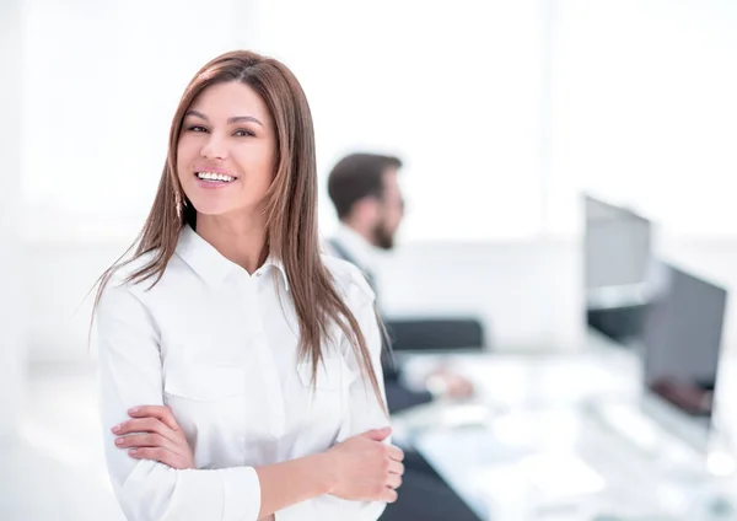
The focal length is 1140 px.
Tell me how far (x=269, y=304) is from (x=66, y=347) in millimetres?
4552

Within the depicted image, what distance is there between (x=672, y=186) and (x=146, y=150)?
114 inches

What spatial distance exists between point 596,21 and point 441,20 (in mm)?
858

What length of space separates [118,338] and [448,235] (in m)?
4.82

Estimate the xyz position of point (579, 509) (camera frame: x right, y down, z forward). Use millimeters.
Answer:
(476, 562, 2580)

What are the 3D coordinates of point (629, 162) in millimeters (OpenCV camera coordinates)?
(1454, -544, 6367)

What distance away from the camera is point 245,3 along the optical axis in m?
5.93

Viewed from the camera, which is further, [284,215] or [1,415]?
[1,415]

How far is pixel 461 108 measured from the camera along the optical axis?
6.27 metres

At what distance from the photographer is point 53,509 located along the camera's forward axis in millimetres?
4145

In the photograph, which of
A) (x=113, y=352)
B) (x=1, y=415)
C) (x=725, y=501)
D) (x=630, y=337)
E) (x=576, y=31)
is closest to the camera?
(x=113, y=352)

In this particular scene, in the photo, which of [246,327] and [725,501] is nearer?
[246,327]

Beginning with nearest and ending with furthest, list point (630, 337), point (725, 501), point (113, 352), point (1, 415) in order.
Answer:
point (113, 352), point (725, 501), point (630, 337), point (1, 415)

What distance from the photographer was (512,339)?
6438mm

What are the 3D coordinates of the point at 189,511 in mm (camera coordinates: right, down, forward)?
(-249, 349, 1590)

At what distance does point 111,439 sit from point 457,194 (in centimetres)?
487

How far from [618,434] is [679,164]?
139 inches

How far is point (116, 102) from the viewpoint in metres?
5.88

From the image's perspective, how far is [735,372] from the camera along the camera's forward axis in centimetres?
605

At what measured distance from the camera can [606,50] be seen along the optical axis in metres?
6.28

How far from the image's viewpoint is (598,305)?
141 inches

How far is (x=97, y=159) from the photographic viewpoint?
595 centimetres

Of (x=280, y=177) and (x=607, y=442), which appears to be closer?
(x=280, y=177)
